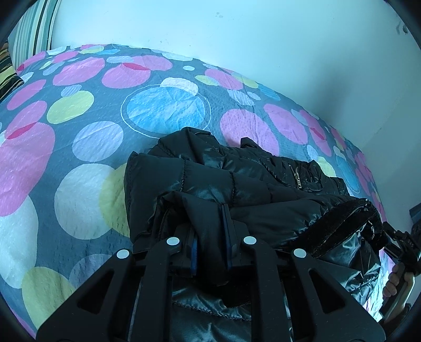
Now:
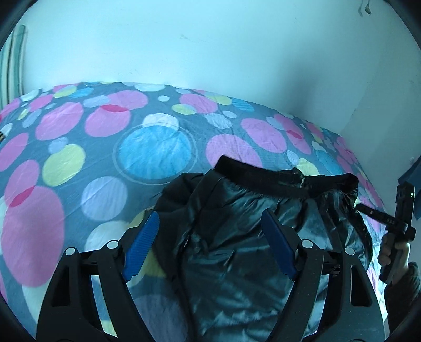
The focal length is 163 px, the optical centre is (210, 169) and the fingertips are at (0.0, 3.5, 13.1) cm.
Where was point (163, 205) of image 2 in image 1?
[154, 153]
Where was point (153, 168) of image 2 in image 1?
[159, 122]
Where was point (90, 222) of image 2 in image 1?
[75, 160]
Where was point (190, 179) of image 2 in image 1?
[194, 134]
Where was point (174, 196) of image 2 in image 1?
[171, 146]
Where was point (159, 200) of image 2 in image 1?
[152, 149]
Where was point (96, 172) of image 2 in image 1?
[98, 116]
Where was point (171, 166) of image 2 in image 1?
[179, 125]
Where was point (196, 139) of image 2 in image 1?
[212, 107]
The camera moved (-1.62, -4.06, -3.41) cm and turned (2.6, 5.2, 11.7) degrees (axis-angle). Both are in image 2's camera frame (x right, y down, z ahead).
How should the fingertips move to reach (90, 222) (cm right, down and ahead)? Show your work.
Same point in image 1: (75, 160)
Lens distortion: too large to triangulate
Depth ≈ 16.7 cm
Right of the camera ≈ -16.3 cm
Down from the camera ≈ 7.2 cm
From the fingertips = (right, down, depth) − fingertips = (-16.3, 7.2, 16.7) − (0.0, 3.5, 13.1) = (-16.3, 3.7, 3.6) cm
Between the fingers? no
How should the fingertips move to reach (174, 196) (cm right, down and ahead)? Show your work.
Same point in image 1: (171, 146)
Lens distortion: small
Without the rotation = (171, 146) rotated by (-2.6, -5.2, -11.7) degrees = (152, 163)
Parallax in y = 163 − 196 = -33 px
Pixels from centre = 163 − 169 = -6 px
Depth = (focal length × move down − pixels from centre × move ahead) / parallax = (163 × (-4.06) − (-6) × (-3.41)) / (-33) = (-661.78 − 20.46) / (-33) = -682.24 / (-33) = 20.7 cm
Right of the camera = (x − centre x) × depth / focal length = (174 − 210) × 20.7 / 163 = -4.6 cm
Down from the camera = (y − centre y) × depth / focal length = (196 − 169) × 20.7 / 163 = 3.4 cm
From the fingertips = (right, down, depth) − fingertips = (-4.6, 3.4, 20.7) − (0.0, 3.5, 13.1) = (-4.6, -0.1, 7.6) cm
Between the fingers? no
